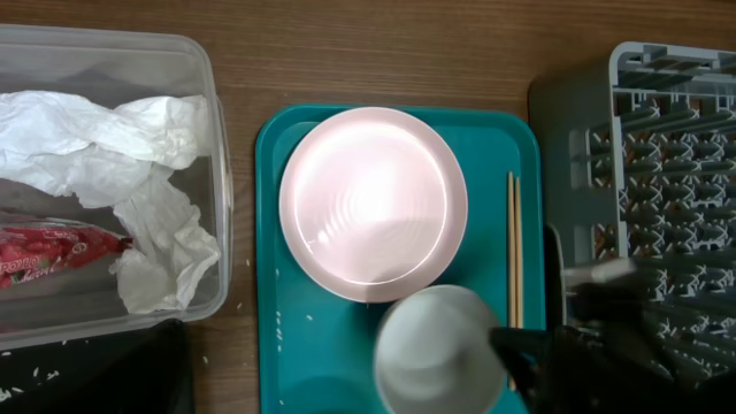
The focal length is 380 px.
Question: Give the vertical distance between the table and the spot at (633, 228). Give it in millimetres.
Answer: 21 mm

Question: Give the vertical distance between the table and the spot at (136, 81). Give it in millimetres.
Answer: 30 mm

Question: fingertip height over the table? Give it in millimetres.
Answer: 275 mm

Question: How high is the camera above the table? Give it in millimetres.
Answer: 368 mm

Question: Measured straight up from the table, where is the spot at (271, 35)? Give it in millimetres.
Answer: 0 mm

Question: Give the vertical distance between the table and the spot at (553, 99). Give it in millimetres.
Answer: 38 mm

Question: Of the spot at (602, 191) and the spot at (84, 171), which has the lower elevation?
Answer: The spot at (84, 171)

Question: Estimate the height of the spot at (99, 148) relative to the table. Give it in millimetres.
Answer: 39 mm

